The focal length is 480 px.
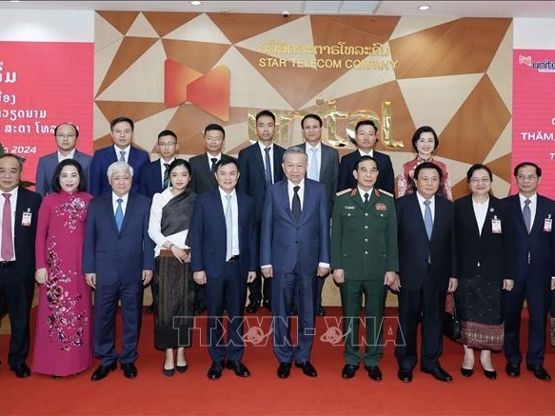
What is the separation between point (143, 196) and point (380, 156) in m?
2.00

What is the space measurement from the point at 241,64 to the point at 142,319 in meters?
3.45

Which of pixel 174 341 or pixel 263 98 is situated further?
pixel 263 98

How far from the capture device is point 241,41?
6068 millimetres

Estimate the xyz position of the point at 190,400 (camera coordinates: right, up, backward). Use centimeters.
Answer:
(-56, -124, -314)

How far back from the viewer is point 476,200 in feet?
11.7

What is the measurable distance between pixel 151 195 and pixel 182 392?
5.62ft

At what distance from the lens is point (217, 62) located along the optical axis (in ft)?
19.9

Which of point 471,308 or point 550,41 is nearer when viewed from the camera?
point 471,308

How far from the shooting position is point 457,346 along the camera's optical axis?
414 centimetres

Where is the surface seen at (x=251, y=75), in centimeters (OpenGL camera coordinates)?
(-32, 166, -609)

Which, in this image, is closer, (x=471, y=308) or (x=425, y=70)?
(x=471, y=308)

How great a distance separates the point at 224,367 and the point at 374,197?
1.68 metres

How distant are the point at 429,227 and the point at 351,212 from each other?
579 millimetres

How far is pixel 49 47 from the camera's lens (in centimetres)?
607

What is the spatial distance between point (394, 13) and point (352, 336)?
4.28 meters

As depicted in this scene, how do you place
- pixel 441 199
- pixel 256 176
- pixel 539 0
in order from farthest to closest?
1. pixel 539 0
2. pixel 256 176
3. pixel 441 199

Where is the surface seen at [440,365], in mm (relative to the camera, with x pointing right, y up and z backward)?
(1269, -1224, -3742)

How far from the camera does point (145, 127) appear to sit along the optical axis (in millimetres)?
6087

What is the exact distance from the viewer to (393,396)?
320 cm

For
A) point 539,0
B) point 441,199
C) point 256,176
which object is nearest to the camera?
point 441,199

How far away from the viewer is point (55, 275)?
11.5ft

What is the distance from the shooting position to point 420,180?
11.4 ft
